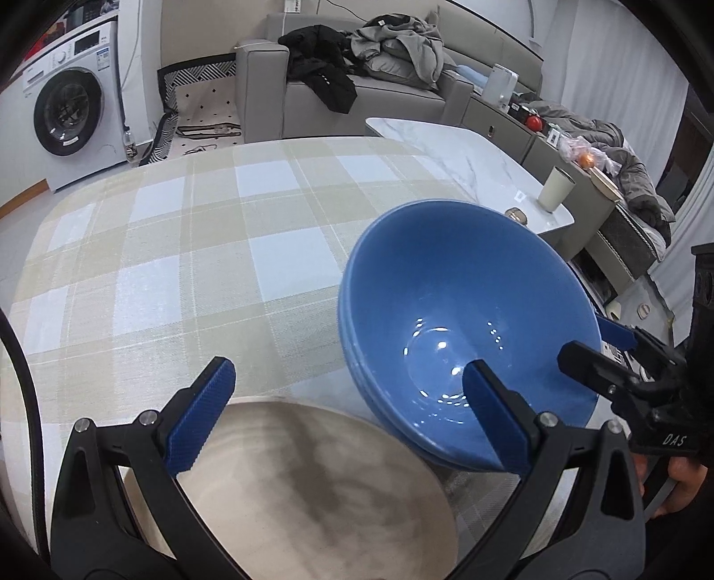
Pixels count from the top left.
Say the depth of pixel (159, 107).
That's 61.2 in.
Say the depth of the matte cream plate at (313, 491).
That's 6.6 in.
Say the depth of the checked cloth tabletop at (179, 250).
That's 11.6 in.
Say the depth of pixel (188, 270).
That's 11.3 in.
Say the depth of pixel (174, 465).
That's 2.1 in.
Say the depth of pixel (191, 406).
That's 2.8 in.
